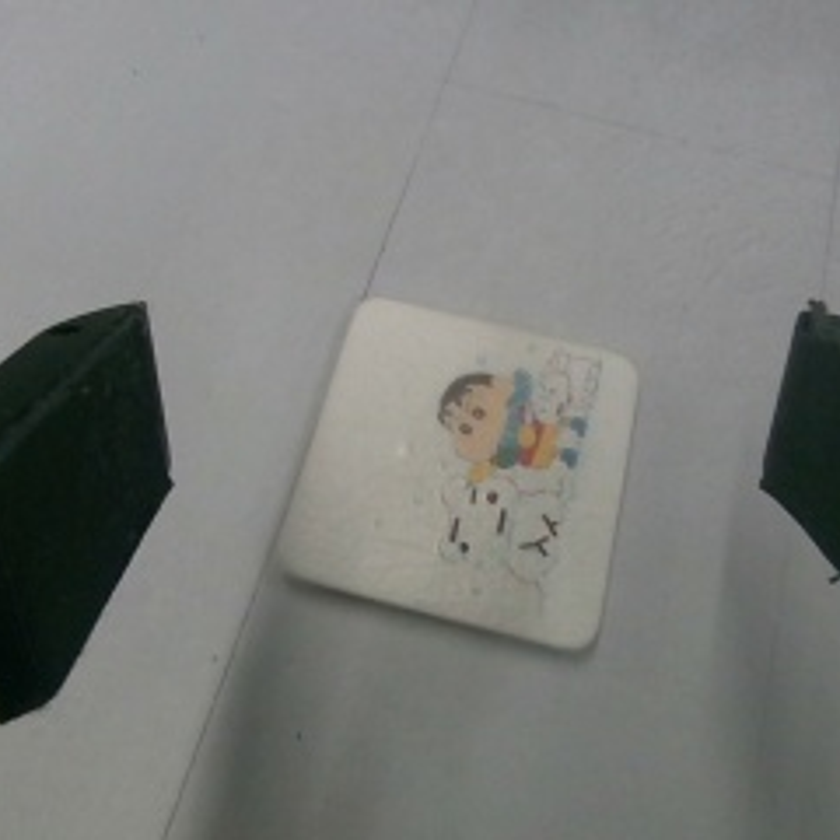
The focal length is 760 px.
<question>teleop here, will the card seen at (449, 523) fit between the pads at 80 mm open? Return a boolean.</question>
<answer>true</answer>
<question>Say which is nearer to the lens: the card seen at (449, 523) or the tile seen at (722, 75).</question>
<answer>Should be the card.</answer>
